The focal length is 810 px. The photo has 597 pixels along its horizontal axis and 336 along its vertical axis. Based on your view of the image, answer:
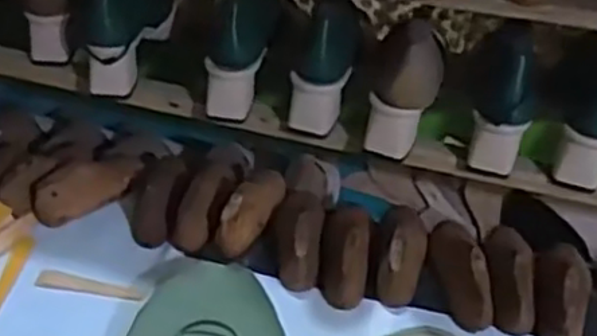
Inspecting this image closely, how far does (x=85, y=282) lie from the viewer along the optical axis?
83.4cm

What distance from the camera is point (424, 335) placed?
0.799m

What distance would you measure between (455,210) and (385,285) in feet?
1.130

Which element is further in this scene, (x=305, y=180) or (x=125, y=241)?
(x=305, y=180)

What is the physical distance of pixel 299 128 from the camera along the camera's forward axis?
0.860 m

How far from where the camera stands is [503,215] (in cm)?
114.6

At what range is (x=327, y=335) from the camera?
0.800 m

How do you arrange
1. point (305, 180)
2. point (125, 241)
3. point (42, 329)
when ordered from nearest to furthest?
point (42, 329) → point (125, 241) → point (305, 180)

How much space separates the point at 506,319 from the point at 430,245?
11.0 centimetres

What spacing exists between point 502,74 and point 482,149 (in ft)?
0.280

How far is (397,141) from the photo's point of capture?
829mm

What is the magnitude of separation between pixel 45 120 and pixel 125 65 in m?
0.339

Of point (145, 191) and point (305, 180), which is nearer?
point (145, 191)

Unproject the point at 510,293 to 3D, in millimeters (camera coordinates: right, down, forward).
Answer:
(208, 124, 817)

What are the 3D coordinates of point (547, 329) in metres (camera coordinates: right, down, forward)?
(0.244, 0.158, 0.814)

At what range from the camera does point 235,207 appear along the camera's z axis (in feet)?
2.830

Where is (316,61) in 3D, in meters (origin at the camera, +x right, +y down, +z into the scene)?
(0.018, -0.109, 0.823)

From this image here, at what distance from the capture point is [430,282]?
852 mm

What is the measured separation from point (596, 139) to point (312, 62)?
28.4 centimetres

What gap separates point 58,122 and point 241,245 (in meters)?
0.437

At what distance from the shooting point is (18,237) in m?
0.866

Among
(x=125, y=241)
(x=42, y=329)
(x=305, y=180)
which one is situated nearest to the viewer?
(x=42, y=329)

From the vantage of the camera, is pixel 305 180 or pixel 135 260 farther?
pixel 305 180
